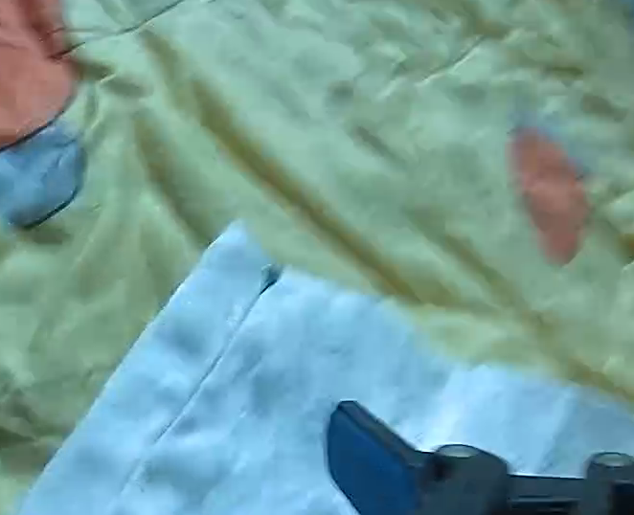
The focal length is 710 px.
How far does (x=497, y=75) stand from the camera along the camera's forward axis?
1.068 feet

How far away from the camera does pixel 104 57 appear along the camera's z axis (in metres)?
0.206

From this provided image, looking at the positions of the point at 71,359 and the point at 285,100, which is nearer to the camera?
the point at 71,359

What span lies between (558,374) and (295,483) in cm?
10.7

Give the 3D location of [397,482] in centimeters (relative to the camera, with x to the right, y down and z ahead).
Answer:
(1.3, 3.3, 10.4)

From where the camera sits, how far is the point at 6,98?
17.9cm

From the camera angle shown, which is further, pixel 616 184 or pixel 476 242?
pixel 616 184

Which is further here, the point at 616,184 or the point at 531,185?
the point at 616,184

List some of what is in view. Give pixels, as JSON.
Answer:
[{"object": "pants", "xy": [250, 420]}]

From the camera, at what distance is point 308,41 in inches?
10.43

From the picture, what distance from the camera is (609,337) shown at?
0.810ft

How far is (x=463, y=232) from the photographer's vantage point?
23.9cm

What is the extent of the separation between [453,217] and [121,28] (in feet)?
0.416

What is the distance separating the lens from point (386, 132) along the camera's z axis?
0.252 m

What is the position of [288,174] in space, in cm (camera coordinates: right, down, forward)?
(-0.8, -2.5, 21.5)

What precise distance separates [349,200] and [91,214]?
8.3 cm

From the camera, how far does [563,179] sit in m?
0.296

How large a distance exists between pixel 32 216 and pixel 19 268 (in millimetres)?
15
